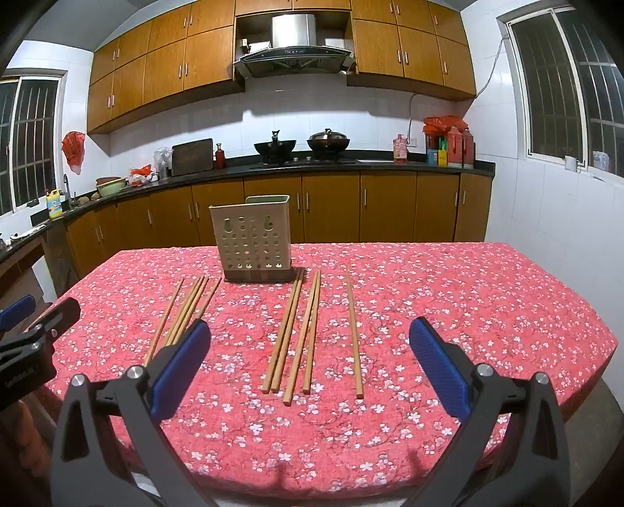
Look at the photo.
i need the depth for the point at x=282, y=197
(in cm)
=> 41.1 cm
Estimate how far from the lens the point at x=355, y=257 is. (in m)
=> 0.507 m
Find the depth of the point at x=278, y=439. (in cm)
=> 16.4 cm
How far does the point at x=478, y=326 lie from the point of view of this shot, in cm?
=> 27.2 cm
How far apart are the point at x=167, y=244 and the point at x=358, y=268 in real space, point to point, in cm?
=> 164.3 cm
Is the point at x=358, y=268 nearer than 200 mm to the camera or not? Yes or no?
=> no
